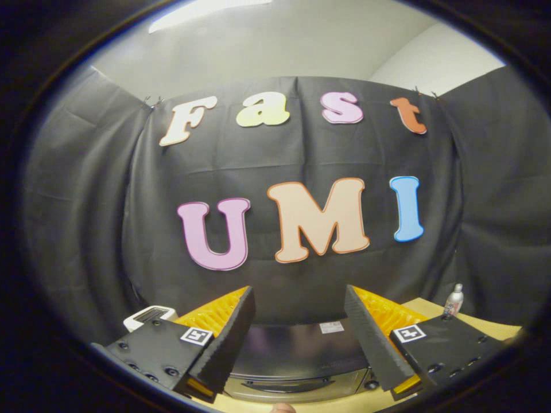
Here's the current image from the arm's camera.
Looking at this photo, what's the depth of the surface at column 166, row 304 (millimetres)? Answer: 628 mm.
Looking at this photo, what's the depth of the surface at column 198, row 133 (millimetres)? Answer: 746 mm.
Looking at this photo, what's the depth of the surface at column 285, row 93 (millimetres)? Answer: 764 mm.
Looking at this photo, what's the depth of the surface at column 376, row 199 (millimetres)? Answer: 636 mm.
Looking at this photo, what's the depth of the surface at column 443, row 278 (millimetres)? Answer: 601 mm.
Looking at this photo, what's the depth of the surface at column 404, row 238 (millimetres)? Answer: 606 mm.
